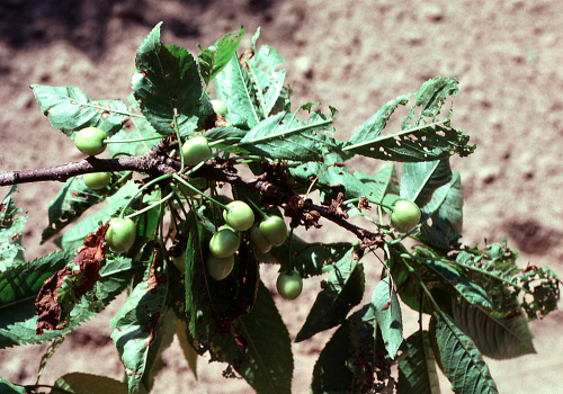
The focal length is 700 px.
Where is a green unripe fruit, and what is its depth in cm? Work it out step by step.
Pixel: (121, 234)
Edges: (117, 251), (124, 218)
Span in pixels = √((124 - 117)² + (251 - 218)²) = 34 px
Actual span ≈ 1.7 cm
Depth = focal length × actual span / span in pixels = 700 × 1.7 / 34 = 35.0 cm
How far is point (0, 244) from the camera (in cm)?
44.0
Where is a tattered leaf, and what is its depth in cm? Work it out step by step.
Pixel: (167, 86)
Edges: (152, 29), (180, 134)
Span in pixels = √((180 - 152)² + (134 - 29)²) = 109 px
Actual span ≈ 5.6 cm
Depth = focal length × actual span / span in pixels = 700 × 5.6 / 109 = 36.0 cm
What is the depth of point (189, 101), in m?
0.37
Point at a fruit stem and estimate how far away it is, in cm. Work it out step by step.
Pixel: (128, 141)
Edges: (103, 142), (161, 137)
Span in pixels = √((161 - 103)² + (142 - 137)²) = 58 px
Actual span ≈ 3.1 cm
Depth = focal length × actual span / span in pixels = 700 × 3.1 / 58 = 37.4 cm
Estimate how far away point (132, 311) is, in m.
0.40
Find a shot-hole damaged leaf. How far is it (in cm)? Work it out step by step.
Pixel: (70, 283)
Edges: (36, 333), (108, 223)
Span in pixels = √((108 - 36)² + (333 - 223)²) = 131 px
Actual span ≈ 6.9 cm
Depth = focal length × actual span / span in pixels = 700 × 6.9 / 131 = 36.9 cm
